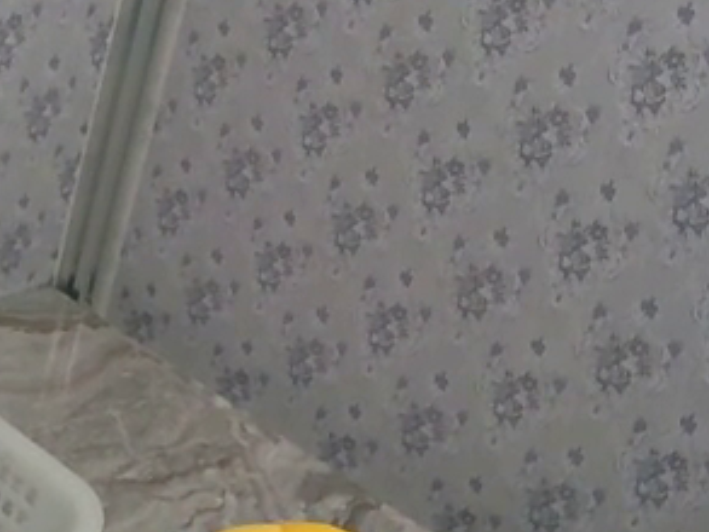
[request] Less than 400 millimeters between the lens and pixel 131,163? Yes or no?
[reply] No
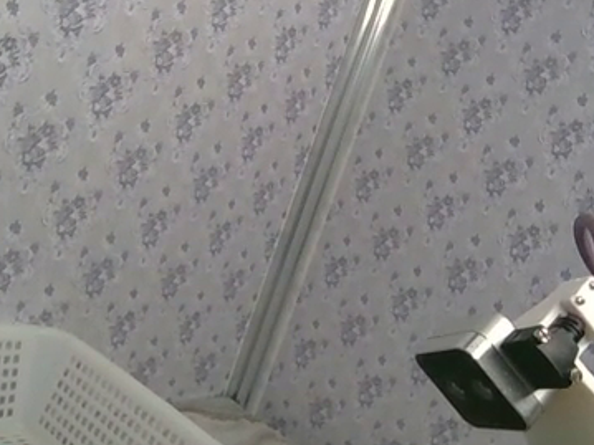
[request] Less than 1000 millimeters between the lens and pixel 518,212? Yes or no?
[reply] Yes
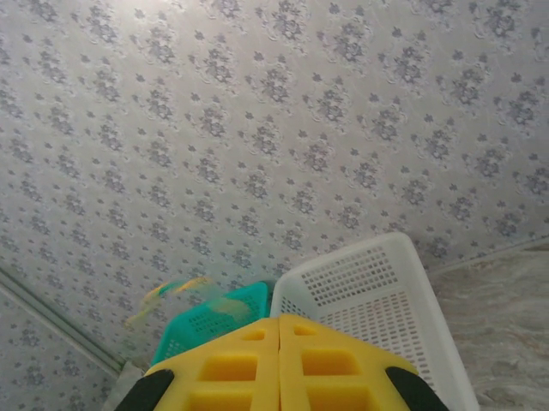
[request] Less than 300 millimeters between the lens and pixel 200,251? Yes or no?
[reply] No
